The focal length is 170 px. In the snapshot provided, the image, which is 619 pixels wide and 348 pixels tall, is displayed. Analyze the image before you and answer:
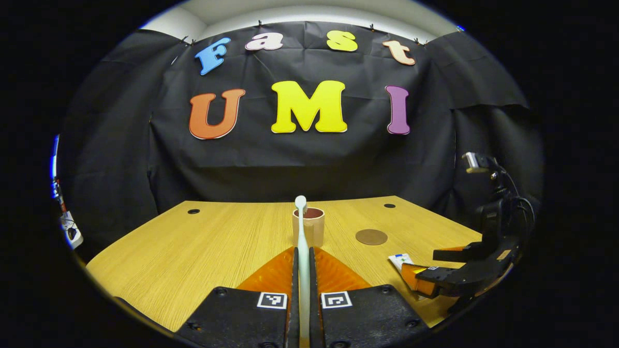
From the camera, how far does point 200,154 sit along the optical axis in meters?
0.645

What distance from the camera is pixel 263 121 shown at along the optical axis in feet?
2.263

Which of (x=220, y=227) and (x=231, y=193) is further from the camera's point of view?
(x=231, y=193)

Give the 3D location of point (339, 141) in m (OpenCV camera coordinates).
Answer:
(0.136, -0.167, 0.722)

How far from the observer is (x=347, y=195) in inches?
30.14

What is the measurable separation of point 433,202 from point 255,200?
91.5cm

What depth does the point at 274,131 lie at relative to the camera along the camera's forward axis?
696 millimetres

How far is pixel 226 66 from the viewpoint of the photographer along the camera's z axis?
628 mm

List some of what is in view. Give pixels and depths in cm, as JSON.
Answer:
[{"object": "cup", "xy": [309, 226], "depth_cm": 32.7}]

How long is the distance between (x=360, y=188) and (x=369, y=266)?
0.527m

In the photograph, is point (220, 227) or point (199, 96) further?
point (199, 96)

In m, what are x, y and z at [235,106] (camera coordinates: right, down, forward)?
(-0.345, -0.365, 0.666)

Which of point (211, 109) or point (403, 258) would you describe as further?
point (211, 109)

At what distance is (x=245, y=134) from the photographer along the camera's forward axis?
2.232 ft

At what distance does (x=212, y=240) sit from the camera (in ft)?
1.143

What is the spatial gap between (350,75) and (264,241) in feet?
2.967

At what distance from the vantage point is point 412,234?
1.246ft

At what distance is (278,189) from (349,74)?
0.755 metres
